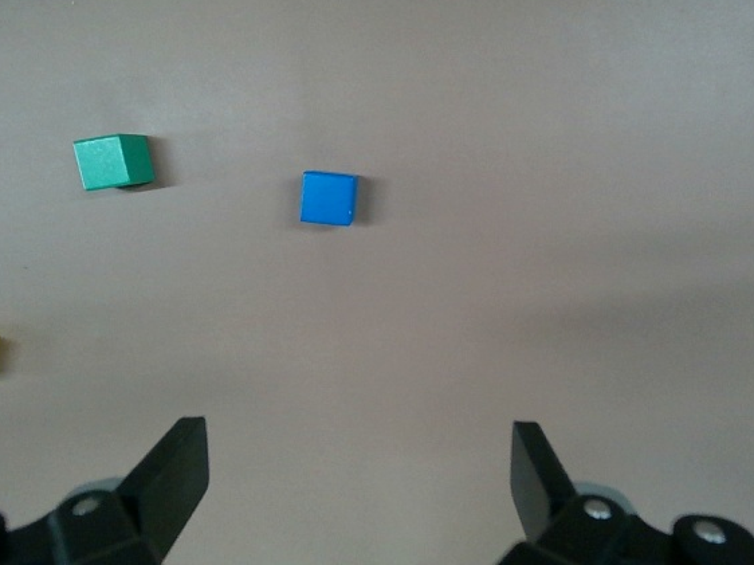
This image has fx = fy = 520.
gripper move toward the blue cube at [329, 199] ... left: 0.054 m / up: 0.064 m / forward: 0.358 m
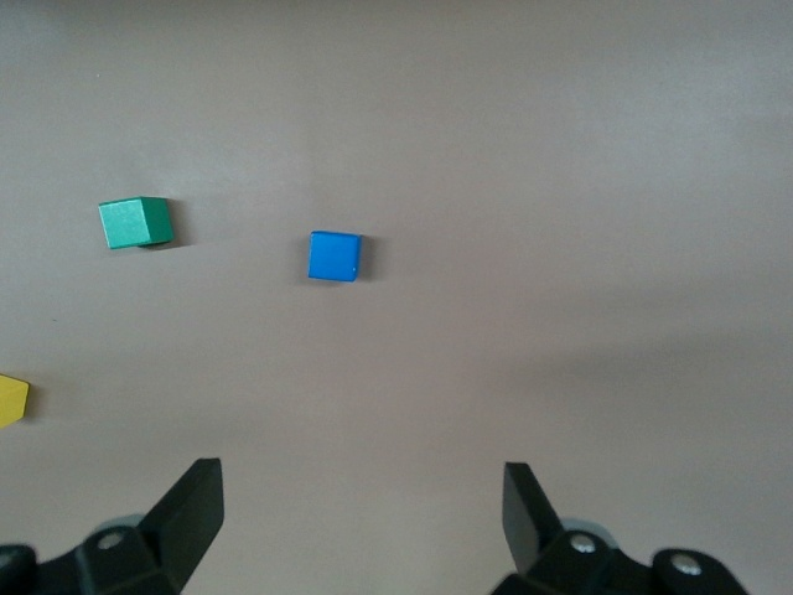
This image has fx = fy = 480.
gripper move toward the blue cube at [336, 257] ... left: 0.053 m / up: 0.064 m / forward: 0.357 m
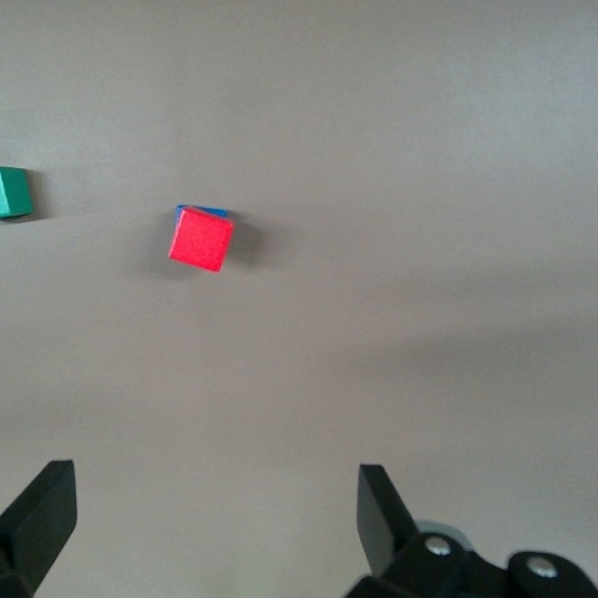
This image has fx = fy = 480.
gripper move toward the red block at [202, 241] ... left: 0.033 m / up: 0.082 m / forward: 0.291 m
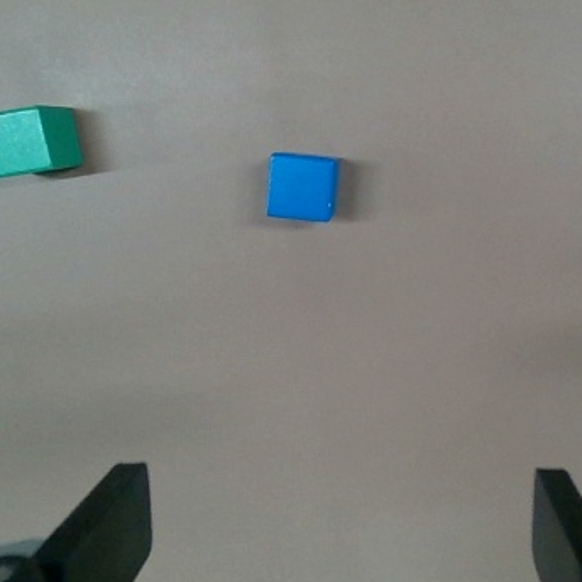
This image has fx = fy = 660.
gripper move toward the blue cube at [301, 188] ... left: 0.056 m / up: 0.064 m / forward: 0.357 m
